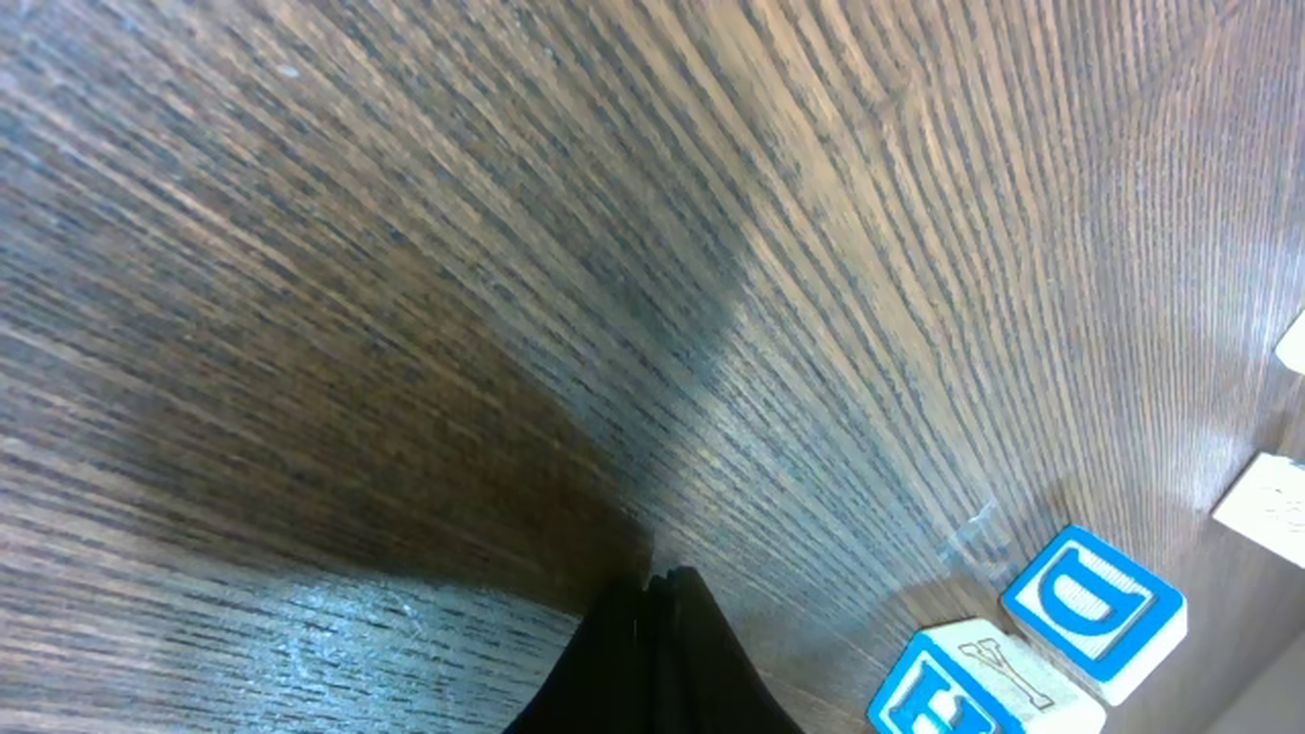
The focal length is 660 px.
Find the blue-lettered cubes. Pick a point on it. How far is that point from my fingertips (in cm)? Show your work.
Where the fingertips would meet: pixel (648, 603), depth ~ 9.5 cm
Blue-lettered cubes: pixel (1089, 602), depth ~ 16.6 cm
Ahead = object depth - fingertip depth = 16.6 - 9.5 = 7.1 cm
Right of the fingertips ~ 11.1 cm
Down from the fingertips ~ 2.5 cm
Straight-line distance = sqrt(ahead**2 + right**2 + down**2) = sqrt(7.1**2 + 11.1**2 + 2.5**2) = 13.4 cm
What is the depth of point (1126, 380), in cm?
15.2
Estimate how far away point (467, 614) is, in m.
0.084
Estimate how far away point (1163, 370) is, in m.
0.161
